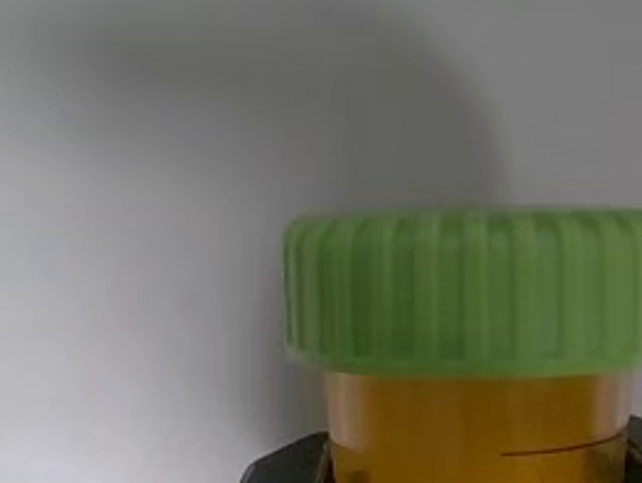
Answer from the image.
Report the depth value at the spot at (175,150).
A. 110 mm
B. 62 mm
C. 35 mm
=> A
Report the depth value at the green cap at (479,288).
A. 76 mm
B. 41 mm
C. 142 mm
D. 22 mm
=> A
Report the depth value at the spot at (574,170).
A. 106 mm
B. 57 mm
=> A
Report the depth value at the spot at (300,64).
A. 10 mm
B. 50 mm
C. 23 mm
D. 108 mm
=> D
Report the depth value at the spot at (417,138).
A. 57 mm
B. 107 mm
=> B
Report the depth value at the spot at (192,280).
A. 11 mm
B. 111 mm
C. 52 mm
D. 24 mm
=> B
